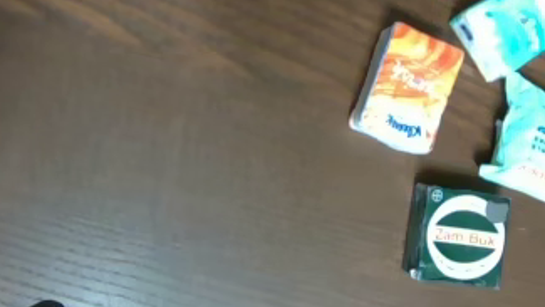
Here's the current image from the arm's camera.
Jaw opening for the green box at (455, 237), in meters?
~0.065 m
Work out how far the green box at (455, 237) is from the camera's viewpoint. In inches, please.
~14.1 in
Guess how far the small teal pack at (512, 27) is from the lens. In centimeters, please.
~36.7 cm
